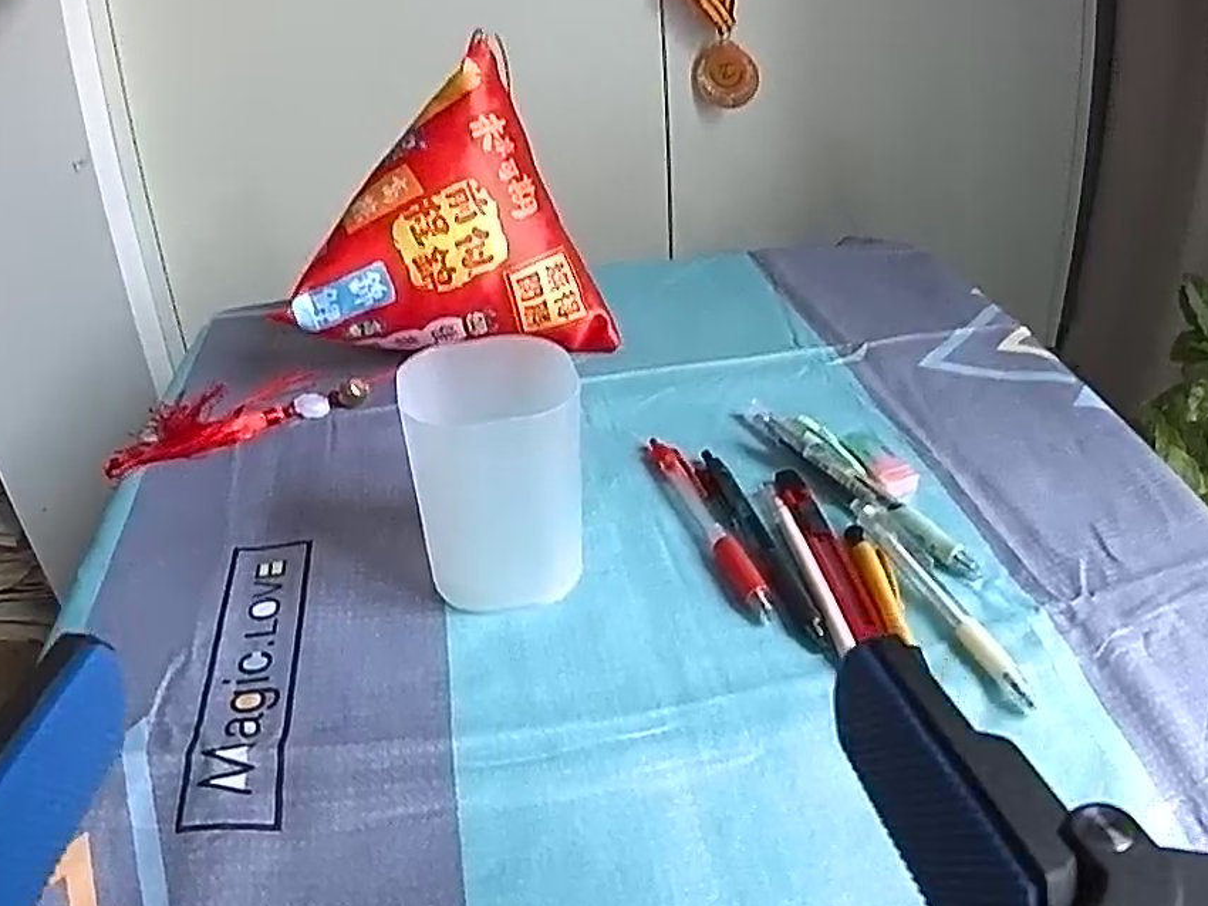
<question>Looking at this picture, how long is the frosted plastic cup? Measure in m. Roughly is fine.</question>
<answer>Approximately 0.11 m</answer>
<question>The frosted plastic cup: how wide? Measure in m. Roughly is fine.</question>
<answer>Approximately 0.07 m</answer>
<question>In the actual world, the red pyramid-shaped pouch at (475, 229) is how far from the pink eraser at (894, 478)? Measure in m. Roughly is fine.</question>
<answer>Approximately 0.27 m</answer>
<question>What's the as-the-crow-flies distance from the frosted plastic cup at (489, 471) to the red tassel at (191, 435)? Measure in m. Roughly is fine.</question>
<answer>Approximately 0.24 m</answer>
